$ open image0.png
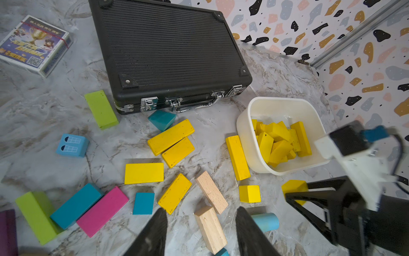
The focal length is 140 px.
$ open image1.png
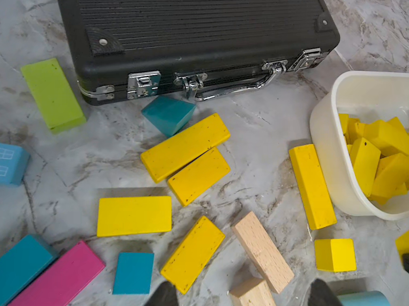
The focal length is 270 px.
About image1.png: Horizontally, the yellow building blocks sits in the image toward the right.
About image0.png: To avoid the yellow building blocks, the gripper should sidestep left.
